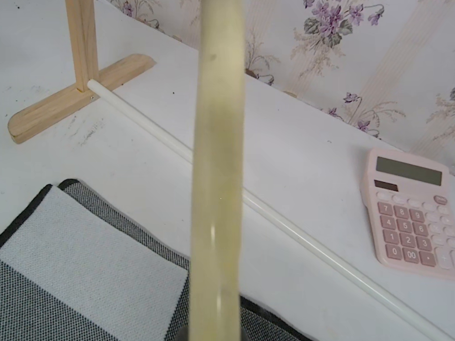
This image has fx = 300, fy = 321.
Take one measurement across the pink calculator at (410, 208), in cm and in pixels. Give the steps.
Real size ≈ 15.0 cm
Opposite edges: (398, 151), (425, 274)
Apparent size = √((425 − 398)² + (274 − 151)²) = 126 px
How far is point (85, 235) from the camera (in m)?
0.289
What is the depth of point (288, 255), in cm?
33.3
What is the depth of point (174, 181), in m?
0.359
